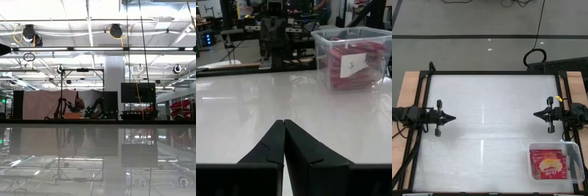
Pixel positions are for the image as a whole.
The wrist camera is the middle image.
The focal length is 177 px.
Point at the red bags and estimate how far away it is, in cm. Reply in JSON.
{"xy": [371, 75], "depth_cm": 47.5}
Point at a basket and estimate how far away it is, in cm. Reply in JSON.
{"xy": [356, 57], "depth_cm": 44.2}
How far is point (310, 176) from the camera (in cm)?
6.1
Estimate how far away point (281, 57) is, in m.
0.71
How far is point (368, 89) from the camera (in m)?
0.50
